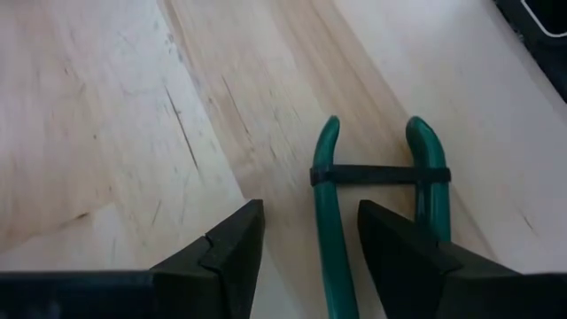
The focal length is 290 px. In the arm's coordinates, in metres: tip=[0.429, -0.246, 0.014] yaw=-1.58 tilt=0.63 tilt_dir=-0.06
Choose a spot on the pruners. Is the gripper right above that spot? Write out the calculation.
Pruners: pixel (329, 213)
Spot straight below the gripper: (312, 211)
Error right in the picture ≈ 0.004 m
Error up in the picture ≈ -0.002 m
Picture right, in the arm's axes = (cos(yaw), sin(yaw)) = (cos(-1.58), sin(-1.58)) = (-0.009, -1.000)
Picture up, in the arm's axes = (-sin(yaw), cos(yaw)) = (1.000, -0.009)
Move = error right × picture right + error up × picture up = 0.004 × (-0.009, -1.000) + (-0.002) × (1.000, -0.009) = (-0.002, -0.004) m
Goal = tip + move = (0.429, -0.246) + (-0.002, -0.004) = (0.427, -0.250) m
Length of the move = √((-0.002)² + (-0.004)²) = 0.004 m
Lined up (within 0.02 m)? 0.004 < 0.02, so yes
